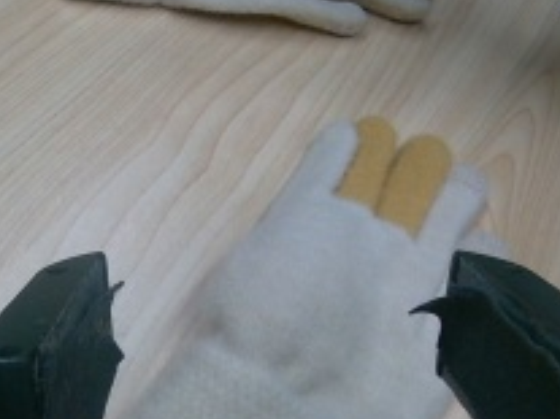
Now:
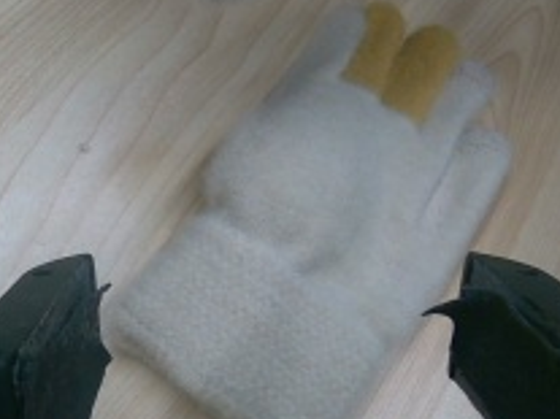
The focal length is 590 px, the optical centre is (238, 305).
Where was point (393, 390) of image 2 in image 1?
out of view
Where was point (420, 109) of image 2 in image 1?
[414, 218]
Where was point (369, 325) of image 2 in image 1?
out of view
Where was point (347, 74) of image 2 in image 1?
[340, 189]
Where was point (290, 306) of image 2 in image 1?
out of view
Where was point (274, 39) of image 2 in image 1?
[271, 156]
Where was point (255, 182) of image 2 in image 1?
[249, 307]
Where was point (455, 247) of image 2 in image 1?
hidden
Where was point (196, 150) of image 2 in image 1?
[196, 269]
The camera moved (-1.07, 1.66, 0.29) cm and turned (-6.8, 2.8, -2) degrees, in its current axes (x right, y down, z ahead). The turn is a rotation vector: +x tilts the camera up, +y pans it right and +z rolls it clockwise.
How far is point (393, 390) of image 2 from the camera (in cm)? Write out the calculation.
In image 1: out of view, so can't triangulate
Depth by eye ≈ 19.5 cm
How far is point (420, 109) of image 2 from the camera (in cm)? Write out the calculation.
In image 1: (414, 218)
Lens distortion: small
Without the rotation = (414, 218) rotated by (6.8, -2.8, 2) degrees = (391, 152)
Shift in y = 152 - 109 = 43 px
Pixels from centre = 152 - 305 = -153 px
Depth = (focal length * move down - pixels from centre * move ahead) / shift = (590 * 1.66 - (-153) * 0.29) / 43 = (979.4 - (-44.37)) / 43 = 1023.77 / 43 = 23.8 cm
